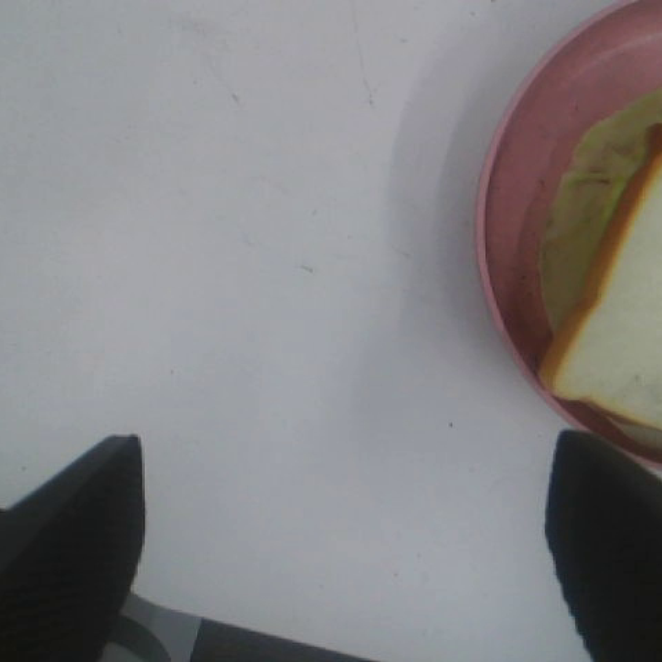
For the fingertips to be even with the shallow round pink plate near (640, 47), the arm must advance 9 inches.
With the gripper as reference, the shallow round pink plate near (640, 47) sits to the right.
